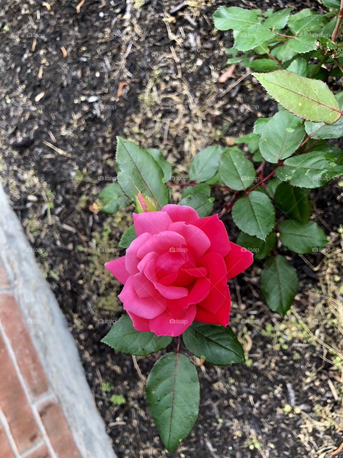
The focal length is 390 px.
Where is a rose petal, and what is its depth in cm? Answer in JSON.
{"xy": [215, 281], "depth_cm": 23.5}
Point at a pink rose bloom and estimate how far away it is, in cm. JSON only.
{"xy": [177, 270], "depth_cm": 23.1}
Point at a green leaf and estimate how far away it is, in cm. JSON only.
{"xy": [174, 397], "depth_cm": 29.6}
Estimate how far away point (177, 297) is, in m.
0.230
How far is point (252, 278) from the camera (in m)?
0.412
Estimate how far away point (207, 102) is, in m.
0.435
